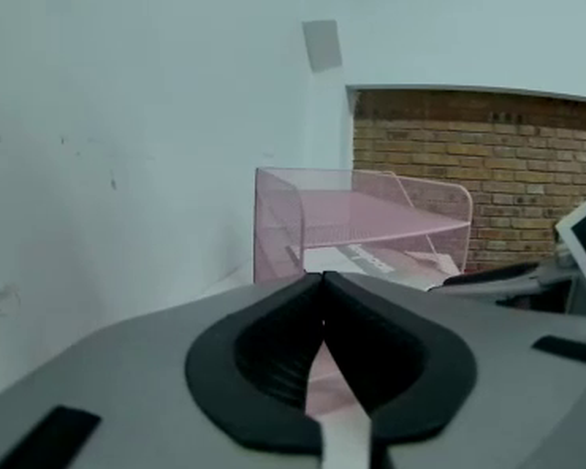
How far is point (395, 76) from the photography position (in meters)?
0.793

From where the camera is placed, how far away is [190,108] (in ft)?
1.311

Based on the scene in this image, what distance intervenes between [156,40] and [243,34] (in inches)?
10.75

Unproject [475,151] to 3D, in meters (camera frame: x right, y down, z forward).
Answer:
(0.855, -0.343, 0.875)

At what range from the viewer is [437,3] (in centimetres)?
59.8

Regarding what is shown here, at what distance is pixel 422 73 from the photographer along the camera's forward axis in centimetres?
74.6

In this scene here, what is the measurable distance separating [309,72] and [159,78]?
0.768m

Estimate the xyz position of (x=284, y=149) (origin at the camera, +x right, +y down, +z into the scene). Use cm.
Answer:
(-3.5, -29.0, 79.1)

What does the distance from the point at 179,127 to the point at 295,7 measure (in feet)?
2.367

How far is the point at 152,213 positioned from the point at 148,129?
14.0 centimetres

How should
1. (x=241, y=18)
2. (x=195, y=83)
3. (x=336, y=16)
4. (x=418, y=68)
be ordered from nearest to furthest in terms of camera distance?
(x=195, y=83)
(x=241, y=18)
(x=336, y=16)
(x=418, y=68)

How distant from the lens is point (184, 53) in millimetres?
340

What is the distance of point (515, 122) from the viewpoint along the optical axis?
29.65 inches

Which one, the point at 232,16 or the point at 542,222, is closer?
the point at 232,16

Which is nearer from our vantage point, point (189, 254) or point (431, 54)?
point (189, 254)

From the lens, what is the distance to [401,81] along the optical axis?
2.590ft

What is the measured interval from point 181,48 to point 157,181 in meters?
0.246

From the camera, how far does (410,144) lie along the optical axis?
987mm

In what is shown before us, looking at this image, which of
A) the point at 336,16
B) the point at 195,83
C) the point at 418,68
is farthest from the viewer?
the point at 418,68

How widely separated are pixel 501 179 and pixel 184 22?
4.352 ft

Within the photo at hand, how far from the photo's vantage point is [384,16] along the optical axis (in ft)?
2.328

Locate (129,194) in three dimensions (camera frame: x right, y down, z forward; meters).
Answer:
(-0.256, -0.049, 0.339)

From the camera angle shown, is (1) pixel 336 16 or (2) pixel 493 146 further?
(2) pixel 493 146
